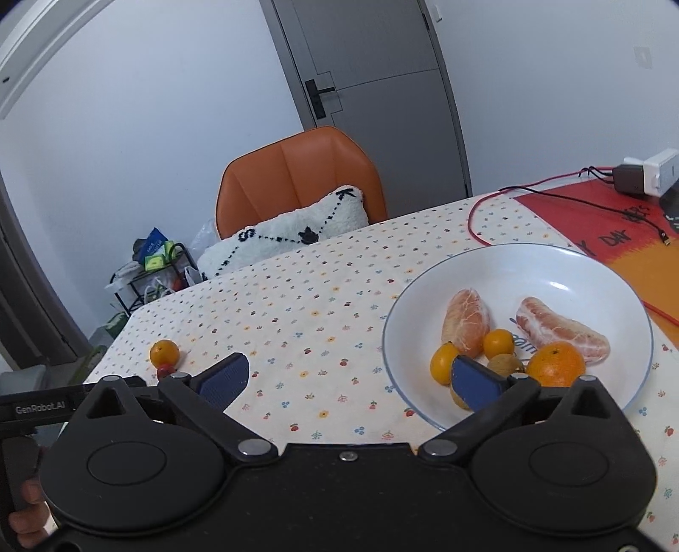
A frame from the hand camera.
**Question:** How much distance separates the camera from the surface at (460, 97)?
**Answer:** 1.49 m

**Question:** Tell me the distance from the camera to the surface at (240, 193).
**Answer:** 0.86 m

**Question:** Quick one: depth of the surface at (143, 82)?
**Answer:** 1.35 m

**Question:** Can you measure the surface at (143, 82) to the surface at (460, 97)?
**Answer:** 1.91 m

